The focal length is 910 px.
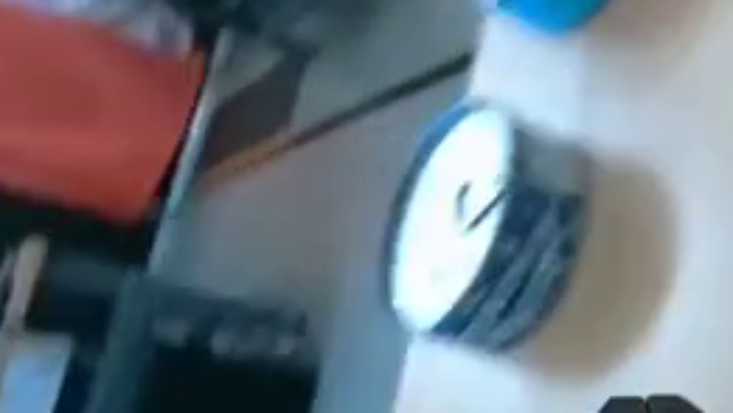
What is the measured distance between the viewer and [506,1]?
341 mm

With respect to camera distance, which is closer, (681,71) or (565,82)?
(681,71)

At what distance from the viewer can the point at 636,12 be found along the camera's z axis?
31.2cm

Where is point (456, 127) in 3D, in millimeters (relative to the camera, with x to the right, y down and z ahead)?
(34, -28, 333)

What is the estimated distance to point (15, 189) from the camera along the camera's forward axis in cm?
420.4

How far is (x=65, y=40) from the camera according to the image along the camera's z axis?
4308mm

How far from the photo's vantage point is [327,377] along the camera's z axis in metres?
2.888

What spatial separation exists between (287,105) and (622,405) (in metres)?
4.129

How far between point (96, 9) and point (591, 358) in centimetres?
431.4

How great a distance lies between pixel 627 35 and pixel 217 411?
265.1 centimetres

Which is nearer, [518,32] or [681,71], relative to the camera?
[681,71]

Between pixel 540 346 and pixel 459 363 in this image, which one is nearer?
pixel 540 346

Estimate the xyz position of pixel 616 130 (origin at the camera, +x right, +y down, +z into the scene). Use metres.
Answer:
(0.084, -0.026, 0.299)

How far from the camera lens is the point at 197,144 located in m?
4.693

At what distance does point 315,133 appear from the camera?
3.728m

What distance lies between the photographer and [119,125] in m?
4.336

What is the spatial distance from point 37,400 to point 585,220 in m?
2.935

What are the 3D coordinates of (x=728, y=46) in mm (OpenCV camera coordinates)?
(108, -49, 261)

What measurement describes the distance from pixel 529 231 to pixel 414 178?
0.075 meters

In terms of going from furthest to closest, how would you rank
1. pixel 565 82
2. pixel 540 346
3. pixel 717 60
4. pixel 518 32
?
pixel 518 32 > pixel 565 82 > pixel 540 346 > pixel 717 60

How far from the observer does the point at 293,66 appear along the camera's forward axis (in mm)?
4249

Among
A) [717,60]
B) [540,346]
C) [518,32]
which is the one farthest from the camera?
[518,32]

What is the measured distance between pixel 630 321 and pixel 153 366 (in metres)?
2.659
